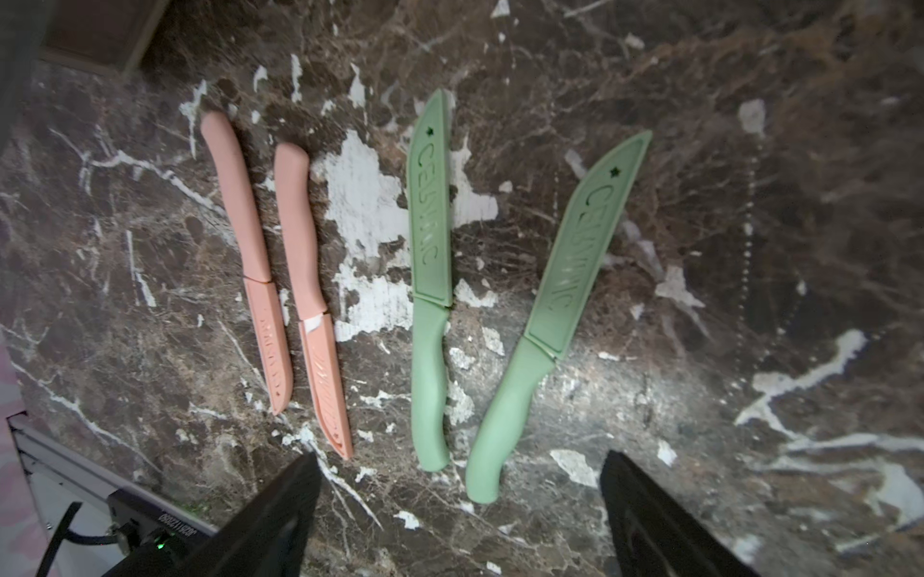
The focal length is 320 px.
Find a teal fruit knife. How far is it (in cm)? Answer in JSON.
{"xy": [601, 193], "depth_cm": 12.2}
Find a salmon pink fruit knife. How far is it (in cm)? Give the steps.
Location: (300, 239)
Endpoints: (287, 143), (333, 446)
Apparent span = √((333 - 287)² + (446 - 143)²) = 306 px
Real span ≈ 16.4 cm
Depth = focal length × real span / apparent span = 320 × 16.4 / 306 = 17.2 cm
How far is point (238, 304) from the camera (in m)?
0.213
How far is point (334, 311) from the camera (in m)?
0.186
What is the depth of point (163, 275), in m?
0.234
